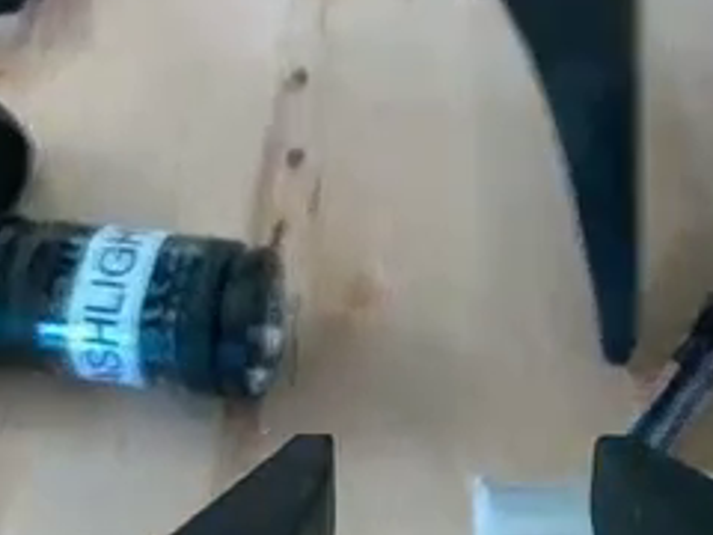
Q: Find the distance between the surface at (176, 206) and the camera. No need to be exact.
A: About 8 in.
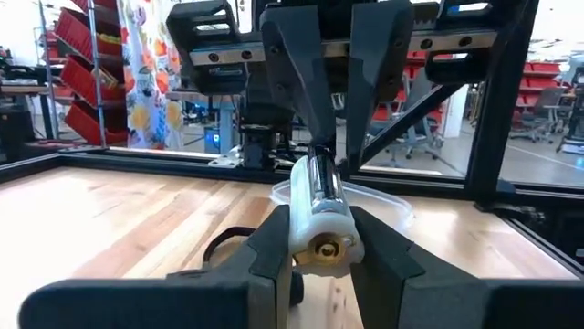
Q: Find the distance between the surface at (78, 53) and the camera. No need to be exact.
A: About 85 in.
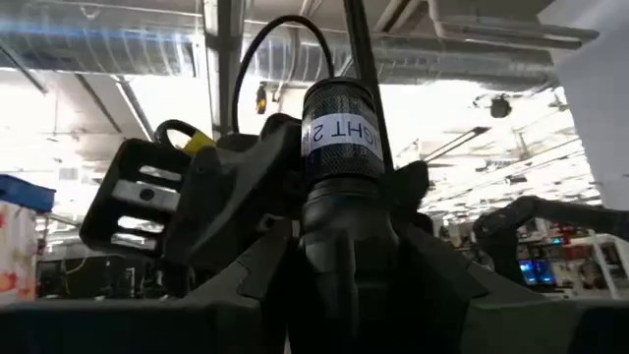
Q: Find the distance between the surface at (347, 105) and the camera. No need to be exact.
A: About 4 in.
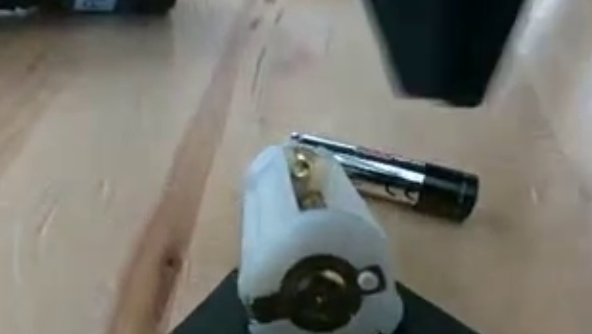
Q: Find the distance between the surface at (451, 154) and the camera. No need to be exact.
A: About 6 in.
